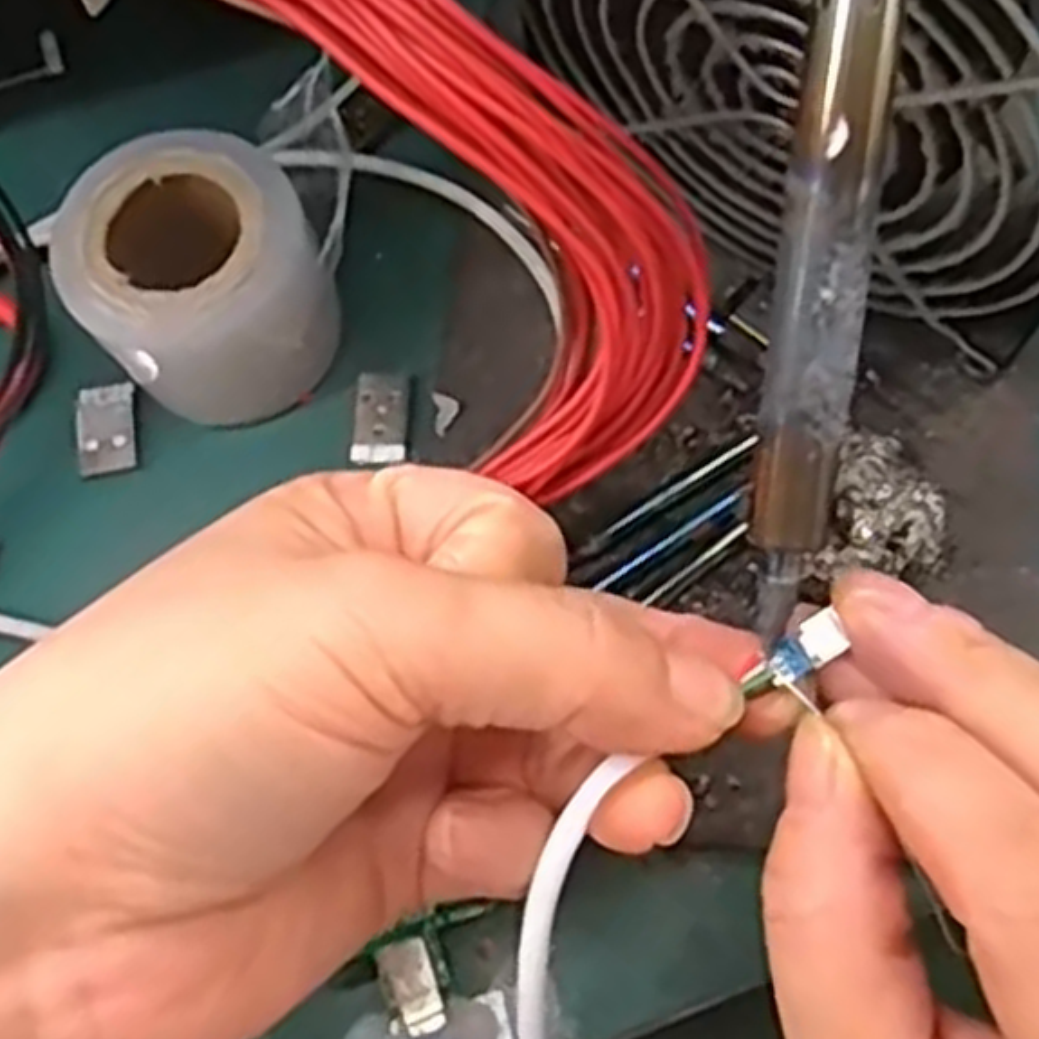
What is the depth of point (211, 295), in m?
0.236
